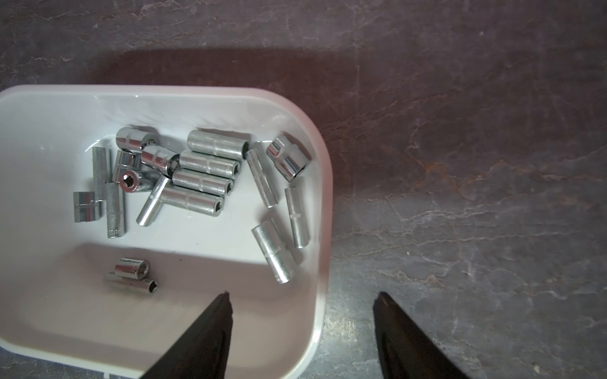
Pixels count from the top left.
Q: If the arm must approach the short socket at pixel 133,140 from the side without crossing over the slim socket at pixel 254,159 in the image, should it come from the left or right?
A: left
Q: If a finger tracing straight across the picture must touch the slim socket at pixel 254,159 before the short socket at pixel 133,140, does it start from the left or right?
A: right
